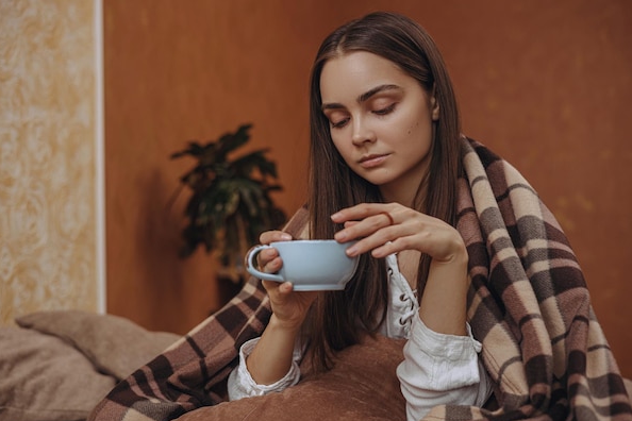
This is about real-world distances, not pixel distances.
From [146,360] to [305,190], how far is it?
603 millimetres

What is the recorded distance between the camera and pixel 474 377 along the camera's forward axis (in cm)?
108

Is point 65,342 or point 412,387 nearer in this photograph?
point 412,387

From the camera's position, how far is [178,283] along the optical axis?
389 cm

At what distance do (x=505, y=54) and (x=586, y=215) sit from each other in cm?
117

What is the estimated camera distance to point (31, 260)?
2.62 m

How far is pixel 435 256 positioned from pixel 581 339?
242 millimetres

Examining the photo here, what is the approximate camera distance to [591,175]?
4.49m

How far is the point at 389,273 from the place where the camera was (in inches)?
52.7

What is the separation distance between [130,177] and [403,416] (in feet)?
8.38

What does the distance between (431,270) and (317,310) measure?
1.12 ft

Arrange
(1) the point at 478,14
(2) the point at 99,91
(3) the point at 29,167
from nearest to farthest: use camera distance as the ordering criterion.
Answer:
(3) the point at 29,167 < (2) the point at 99,91 < (1) the point at 478,14

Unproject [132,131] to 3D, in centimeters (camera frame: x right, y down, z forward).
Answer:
(-89, -38, 348)

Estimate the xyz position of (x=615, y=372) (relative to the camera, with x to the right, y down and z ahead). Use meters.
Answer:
(0.42, 0.23, 1.02)

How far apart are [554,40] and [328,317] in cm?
381

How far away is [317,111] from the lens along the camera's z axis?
143cm

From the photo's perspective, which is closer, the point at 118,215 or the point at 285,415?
the point at 285,415

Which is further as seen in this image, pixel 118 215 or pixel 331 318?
pixel 118 215

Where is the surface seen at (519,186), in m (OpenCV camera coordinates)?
(0.35, -0.04, 1.26)

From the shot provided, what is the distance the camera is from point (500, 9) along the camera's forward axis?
4.77m

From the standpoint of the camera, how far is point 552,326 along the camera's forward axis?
1101 millimetres

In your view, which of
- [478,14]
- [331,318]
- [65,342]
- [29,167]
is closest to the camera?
[331,318]

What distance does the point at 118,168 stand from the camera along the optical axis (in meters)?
3.37
